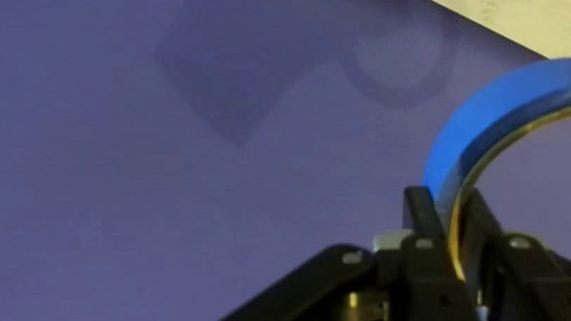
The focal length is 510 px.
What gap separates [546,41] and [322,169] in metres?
0.196

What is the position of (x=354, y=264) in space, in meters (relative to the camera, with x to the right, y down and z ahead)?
(0.016, 0.024, 0.116)

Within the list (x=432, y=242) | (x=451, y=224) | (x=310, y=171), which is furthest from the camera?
(x=310, y=171)

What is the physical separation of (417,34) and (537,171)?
143 millimetres

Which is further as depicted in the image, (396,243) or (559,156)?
(559,156)

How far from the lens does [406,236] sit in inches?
5.33

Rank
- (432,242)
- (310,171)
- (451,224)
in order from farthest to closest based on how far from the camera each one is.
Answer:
(310,171), (451,224), (432,242)

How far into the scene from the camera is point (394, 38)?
0.392 meters

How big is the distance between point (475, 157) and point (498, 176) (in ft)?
0.869

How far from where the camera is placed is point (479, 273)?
0.445 feet

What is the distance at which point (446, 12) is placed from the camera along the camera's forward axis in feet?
1.281

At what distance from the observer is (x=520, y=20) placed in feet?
1.184

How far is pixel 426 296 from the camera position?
0.096m

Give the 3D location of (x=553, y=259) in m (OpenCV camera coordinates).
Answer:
(0.064, 0.024, 0.116)

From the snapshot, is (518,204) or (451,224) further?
(518,204)

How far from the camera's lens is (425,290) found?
0.098 m

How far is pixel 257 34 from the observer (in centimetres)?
38.3

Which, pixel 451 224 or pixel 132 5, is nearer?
pixel 451 224

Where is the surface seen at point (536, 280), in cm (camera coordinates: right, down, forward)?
(5.1, 2.5, 10.0)

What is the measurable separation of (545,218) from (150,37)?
12.68 inches

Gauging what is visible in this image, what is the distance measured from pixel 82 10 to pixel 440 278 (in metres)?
0.351

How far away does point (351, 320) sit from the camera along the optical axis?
0.391 feet

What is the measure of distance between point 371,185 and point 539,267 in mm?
261
